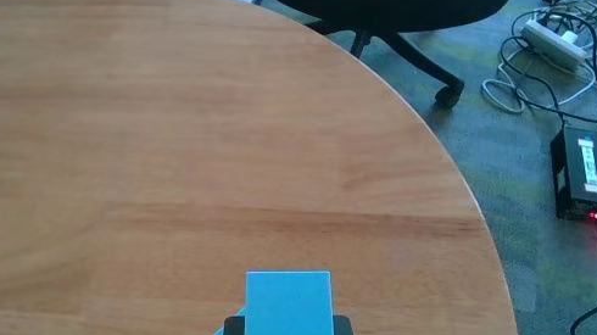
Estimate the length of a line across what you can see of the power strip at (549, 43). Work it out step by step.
Actual size ≈ 19.4 cm
Endpoints: (522, 27), (582, 64)
Size in the image = √((582 - 522)² + (64 - 27)²) = 70 px
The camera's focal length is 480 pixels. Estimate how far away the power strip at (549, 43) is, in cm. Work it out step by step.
Depth = focal length × actual size / size in the image = 480 × 19.4 / 70 = 133.0 cm
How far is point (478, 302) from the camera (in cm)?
26.6
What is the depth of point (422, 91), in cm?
137.5
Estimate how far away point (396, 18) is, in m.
0.991
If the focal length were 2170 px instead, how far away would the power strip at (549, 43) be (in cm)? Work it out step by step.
Depth = focal length × actual size / size in the image = 2170 × 19.4 / 70 = 601.4 cm
